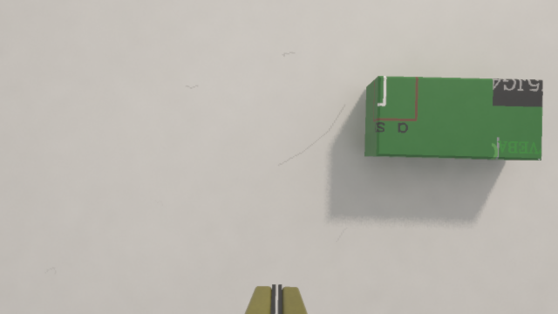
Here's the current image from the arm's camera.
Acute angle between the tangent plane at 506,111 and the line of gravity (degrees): 90 degrees
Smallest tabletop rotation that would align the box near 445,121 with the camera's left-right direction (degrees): 2 degrees
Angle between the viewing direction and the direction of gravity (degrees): 1 degree
